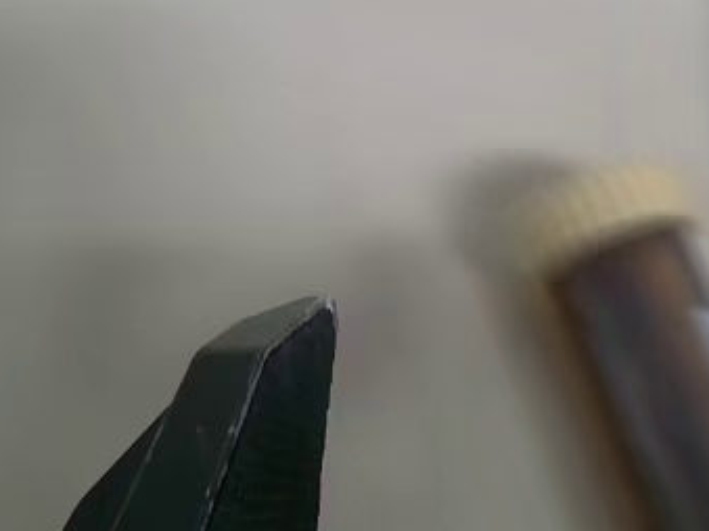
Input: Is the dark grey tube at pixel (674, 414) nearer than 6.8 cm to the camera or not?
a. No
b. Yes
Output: a
